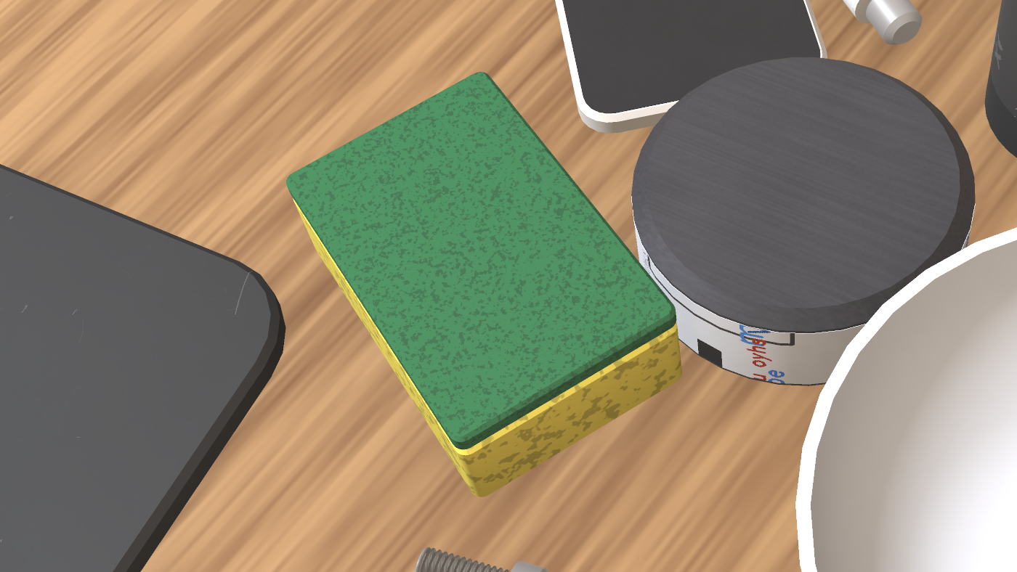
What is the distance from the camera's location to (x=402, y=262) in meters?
0.386

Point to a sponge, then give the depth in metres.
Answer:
[488, 281], 0.380 metres

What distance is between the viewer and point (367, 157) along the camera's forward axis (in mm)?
407

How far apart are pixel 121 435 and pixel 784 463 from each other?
171mm

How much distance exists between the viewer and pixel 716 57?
440mm

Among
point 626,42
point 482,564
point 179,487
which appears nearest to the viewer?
point 482,564

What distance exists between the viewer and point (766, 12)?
44.7 centimetres

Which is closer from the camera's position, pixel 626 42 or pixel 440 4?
pixel 626 42

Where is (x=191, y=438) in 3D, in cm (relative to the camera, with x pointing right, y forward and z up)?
(-8.2, 39.6, -4.0)

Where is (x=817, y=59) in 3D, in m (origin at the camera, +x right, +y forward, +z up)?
(0.081, 0.400, 0.060)

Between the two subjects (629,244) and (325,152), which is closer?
(629,244)

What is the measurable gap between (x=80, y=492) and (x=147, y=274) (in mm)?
67

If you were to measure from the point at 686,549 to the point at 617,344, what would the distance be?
53 mm

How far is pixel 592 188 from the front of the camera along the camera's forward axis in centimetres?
43.2

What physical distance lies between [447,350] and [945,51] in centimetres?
17.8

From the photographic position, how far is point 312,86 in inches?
18.44

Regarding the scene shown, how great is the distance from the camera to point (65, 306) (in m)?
0.424

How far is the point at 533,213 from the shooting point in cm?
38.9
